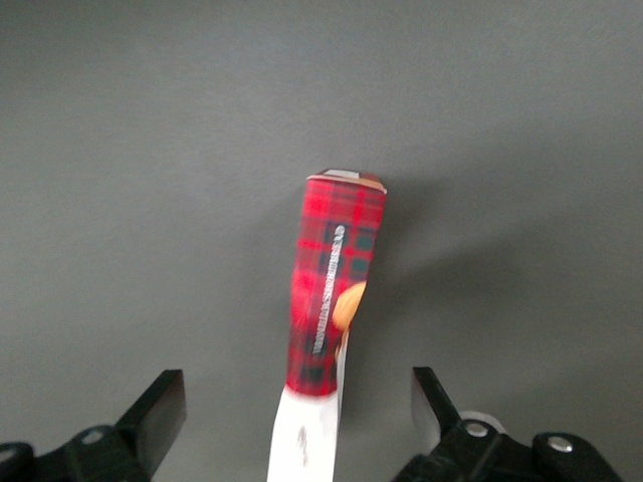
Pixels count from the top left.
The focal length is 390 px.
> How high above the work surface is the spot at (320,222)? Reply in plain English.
Its height is 102 mm.
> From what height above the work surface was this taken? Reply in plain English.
It's 297 mm up.
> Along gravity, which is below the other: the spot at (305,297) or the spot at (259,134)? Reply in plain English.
The spot at (259,134) is lower.
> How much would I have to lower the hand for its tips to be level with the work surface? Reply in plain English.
I'd estimate 149 mm.
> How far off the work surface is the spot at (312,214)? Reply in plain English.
It's 100 mm up.
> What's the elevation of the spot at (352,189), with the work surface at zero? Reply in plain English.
It's 103 mm up.
